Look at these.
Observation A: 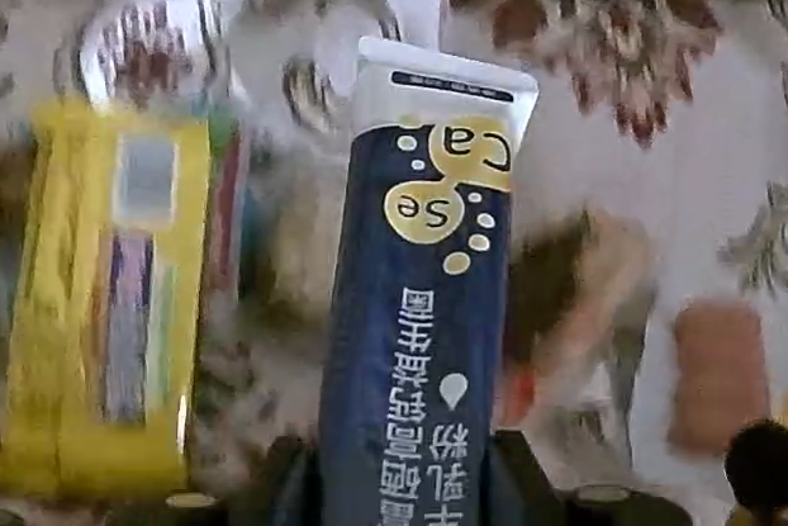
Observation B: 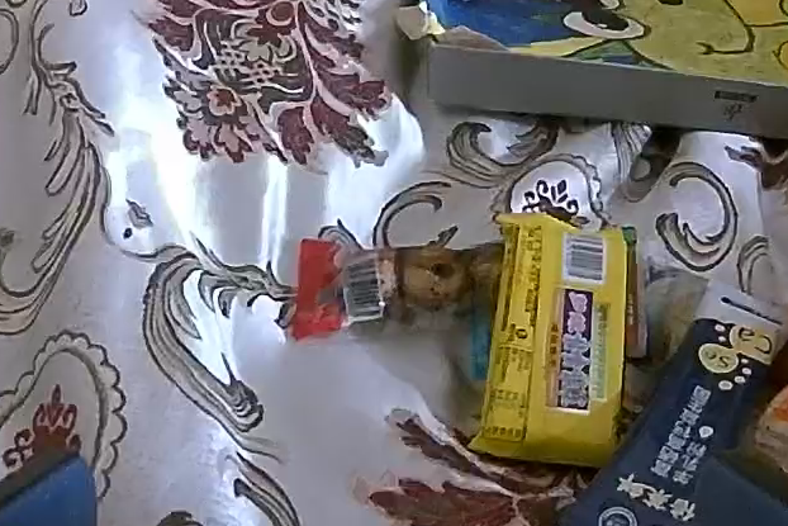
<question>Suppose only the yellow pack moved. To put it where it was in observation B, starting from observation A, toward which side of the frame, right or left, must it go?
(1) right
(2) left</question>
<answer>1</answer>
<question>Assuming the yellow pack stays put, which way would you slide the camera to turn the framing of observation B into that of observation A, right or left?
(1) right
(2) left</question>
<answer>1</answer>
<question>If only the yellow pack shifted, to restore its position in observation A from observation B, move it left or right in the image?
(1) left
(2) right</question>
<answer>1</answer>
